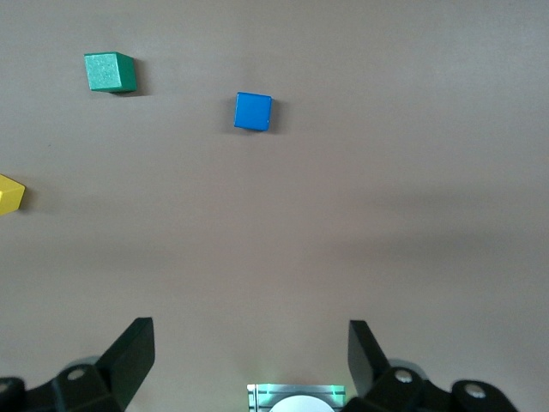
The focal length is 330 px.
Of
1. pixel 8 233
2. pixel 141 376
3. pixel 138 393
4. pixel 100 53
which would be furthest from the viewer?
pixel 138 393

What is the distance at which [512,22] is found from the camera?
48.1cm

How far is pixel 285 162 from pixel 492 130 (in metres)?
0.333

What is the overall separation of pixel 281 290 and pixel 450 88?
435 mm

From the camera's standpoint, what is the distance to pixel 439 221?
562 millimetres

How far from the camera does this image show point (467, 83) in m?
0.505

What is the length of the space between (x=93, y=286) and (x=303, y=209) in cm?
41.8

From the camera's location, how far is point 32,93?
53.3 cm

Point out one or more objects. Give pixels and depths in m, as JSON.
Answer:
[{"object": "blue cube", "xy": [253, 112], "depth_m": 0.482}]

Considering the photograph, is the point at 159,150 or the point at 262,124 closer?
the point at 262,124

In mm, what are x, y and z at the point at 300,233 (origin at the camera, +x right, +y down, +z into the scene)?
(41, 46, 578)

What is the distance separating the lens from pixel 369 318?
2.022 ft

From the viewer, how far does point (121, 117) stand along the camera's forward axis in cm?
53.7

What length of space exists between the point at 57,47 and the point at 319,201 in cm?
48.2

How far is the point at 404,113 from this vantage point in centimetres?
52.0

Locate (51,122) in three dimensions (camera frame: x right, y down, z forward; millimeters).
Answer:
(-372, -141, 543)

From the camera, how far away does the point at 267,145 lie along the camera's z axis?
0.541m

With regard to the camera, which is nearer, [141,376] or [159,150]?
[141,376]
